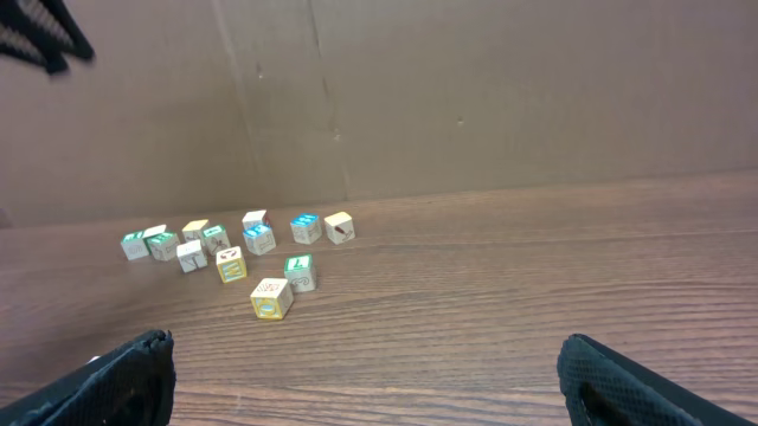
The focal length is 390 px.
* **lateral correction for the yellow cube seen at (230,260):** left
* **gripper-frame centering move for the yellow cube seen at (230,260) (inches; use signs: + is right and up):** [-7.1, -7.1]
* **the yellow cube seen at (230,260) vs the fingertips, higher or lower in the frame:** higher
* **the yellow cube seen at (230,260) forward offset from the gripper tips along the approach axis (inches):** 13.0
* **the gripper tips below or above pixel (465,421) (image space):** above
